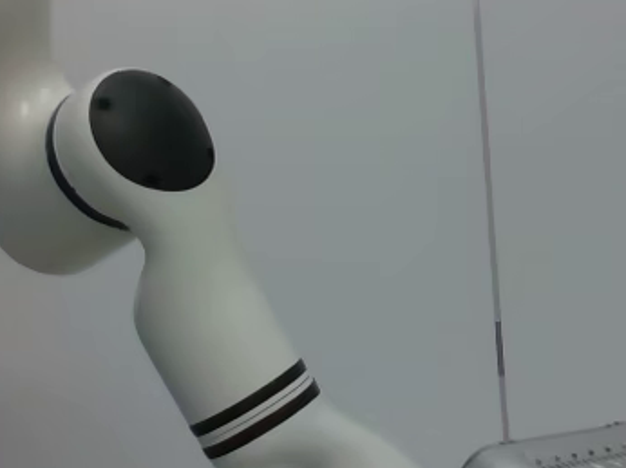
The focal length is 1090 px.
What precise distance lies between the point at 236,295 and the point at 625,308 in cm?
46.0

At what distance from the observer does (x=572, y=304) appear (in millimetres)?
880

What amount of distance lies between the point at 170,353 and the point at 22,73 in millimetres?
146

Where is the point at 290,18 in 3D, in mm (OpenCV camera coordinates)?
(-18, -172, 875)

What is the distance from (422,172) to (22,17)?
0.43 meters

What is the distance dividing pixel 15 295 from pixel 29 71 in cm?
39.0

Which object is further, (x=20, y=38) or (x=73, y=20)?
(x=73, y=20)

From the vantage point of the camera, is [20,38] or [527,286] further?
[527,286]

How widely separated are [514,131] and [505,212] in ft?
0.22

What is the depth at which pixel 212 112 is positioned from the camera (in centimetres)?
87.8

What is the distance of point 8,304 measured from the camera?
0.87 metres

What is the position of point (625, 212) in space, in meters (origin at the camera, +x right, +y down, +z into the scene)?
(0.254, -0.018, 0.877)

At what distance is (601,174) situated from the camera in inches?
34.48

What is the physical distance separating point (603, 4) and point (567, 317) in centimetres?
25.6

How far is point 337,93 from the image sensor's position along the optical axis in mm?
876

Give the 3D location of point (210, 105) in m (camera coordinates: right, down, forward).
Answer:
(-0.081, -0.102, 0.878)

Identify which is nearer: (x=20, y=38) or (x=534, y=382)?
(x=20, y=38)

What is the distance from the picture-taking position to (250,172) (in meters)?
0.88

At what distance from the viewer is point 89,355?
0.87 meters

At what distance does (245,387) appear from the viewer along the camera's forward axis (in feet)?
1.70

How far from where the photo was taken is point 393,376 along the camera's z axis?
0.88m
